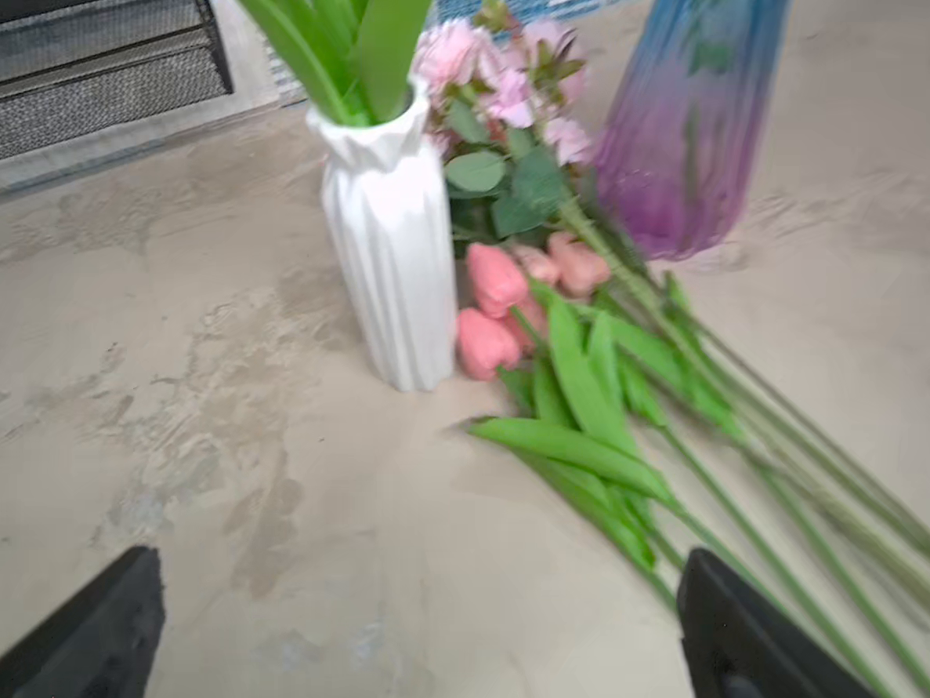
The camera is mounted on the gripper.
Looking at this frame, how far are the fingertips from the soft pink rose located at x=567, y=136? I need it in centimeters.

~37.0 cm.

